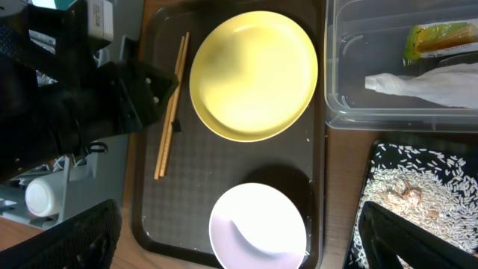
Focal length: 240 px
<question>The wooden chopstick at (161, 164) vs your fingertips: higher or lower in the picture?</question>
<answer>higher</answer>
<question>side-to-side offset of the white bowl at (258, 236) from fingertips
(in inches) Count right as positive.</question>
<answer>+1.1</answer>
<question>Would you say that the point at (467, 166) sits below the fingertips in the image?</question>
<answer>no</answer>
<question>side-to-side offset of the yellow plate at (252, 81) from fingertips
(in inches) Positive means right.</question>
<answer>+0.8</answer>
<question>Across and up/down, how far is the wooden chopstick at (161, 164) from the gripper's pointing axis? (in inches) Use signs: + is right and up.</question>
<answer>(-4.8, -5.4)</answer>
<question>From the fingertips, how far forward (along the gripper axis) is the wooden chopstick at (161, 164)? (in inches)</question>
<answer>10.3</answer>
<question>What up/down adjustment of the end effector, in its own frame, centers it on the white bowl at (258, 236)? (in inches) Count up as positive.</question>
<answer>-7.4</answer>
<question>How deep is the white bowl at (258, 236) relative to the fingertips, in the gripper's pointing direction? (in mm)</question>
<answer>165</answer>
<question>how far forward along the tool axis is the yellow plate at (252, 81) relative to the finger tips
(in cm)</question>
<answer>27.8</answer>
